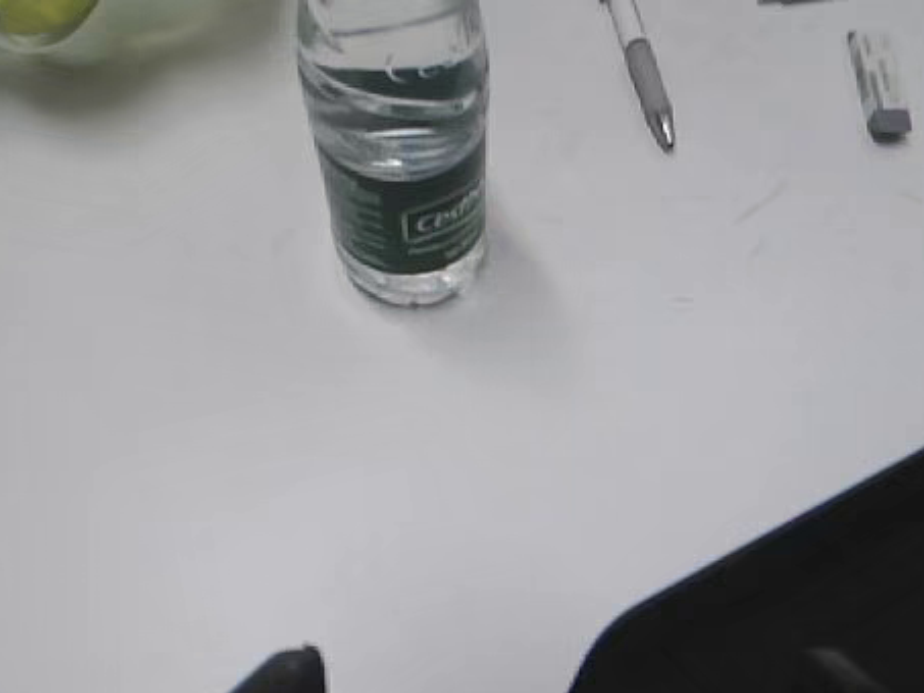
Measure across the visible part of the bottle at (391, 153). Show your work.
True span ≈ 5.3 cm
Edges: (317, 153), (486, 153)
Span in the image = 486 - 317 = 169 px
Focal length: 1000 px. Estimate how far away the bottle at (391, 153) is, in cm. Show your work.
Depth = focal length * true span / span in the image = 1000 * 5.3 / 169 = 31.4 cm
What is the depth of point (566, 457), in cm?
36.2
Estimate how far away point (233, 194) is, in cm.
40.2
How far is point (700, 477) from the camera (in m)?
0.362
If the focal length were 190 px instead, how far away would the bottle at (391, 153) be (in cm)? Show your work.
Depth = focal length * true span / span in the image = 190 * 5.3 / 169 = 6.0 cm
